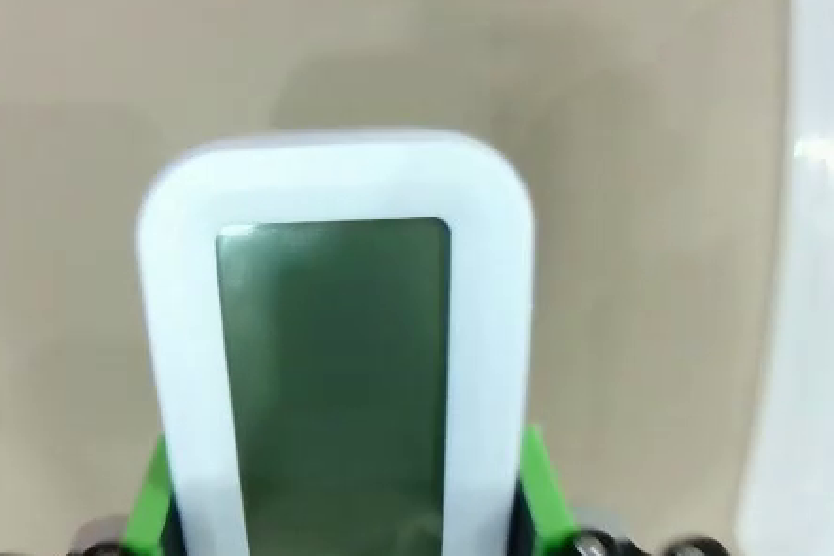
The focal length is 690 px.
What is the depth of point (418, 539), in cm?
11.8
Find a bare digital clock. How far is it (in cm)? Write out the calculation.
Position in the image: (335, 384)
Opposite edges: (163, 413), (522, 402)
Size in the image = sqrt((522 - 163)**2 + (413 - 402)**2) = 359 px
Actual size ~ 6.0 cm
Distance from the camera = focal length * actual size / size in the image = 690 * 6.0 / 359 = 11.5 cm
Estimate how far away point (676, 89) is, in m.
0.24
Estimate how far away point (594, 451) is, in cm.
28.2
